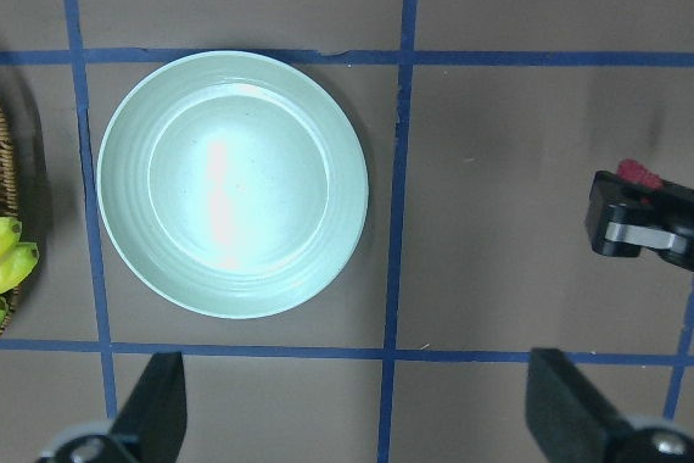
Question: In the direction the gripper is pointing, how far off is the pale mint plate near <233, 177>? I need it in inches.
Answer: around 10.9 inches

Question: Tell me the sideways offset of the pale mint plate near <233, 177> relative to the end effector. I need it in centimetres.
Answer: left 7.9 centimetres

